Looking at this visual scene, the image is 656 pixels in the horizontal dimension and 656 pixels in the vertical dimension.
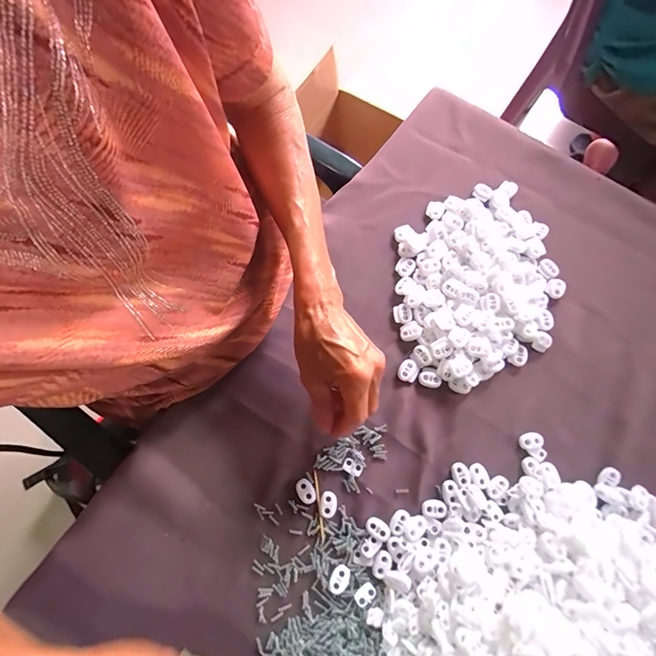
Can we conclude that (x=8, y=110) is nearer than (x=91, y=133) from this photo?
Yes

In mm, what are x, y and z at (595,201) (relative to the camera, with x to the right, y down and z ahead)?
(306, -144, 417)

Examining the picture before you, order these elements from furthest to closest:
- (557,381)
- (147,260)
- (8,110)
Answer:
1. (557,381)
2. (147,260)
3. (8,110)

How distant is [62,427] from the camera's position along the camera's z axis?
379mm

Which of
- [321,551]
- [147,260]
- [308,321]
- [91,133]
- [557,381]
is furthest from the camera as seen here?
[557,381]

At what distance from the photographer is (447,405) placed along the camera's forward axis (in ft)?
1.200

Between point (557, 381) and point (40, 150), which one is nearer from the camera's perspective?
point (40, 150)

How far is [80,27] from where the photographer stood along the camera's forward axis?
6.02 inches

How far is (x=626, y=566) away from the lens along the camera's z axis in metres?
0.292

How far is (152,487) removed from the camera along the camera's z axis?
0.352m

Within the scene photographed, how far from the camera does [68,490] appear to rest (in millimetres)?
766

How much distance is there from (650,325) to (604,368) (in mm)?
66

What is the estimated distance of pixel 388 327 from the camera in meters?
0.388

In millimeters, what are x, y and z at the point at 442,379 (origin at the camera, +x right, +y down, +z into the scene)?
(115, 51, 366)

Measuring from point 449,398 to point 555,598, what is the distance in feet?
0.578

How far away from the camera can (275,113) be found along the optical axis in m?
0.315

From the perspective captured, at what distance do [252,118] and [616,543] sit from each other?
1.541 feet

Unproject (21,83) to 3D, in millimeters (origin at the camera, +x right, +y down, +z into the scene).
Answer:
(-120, -96, 143)

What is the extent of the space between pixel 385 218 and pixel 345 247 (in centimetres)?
6.0

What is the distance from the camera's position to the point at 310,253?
1.032 feet

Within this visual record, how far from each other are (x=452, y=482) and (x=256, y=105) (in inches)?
14.93

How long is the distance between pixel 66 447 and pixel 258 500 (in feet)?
0.681
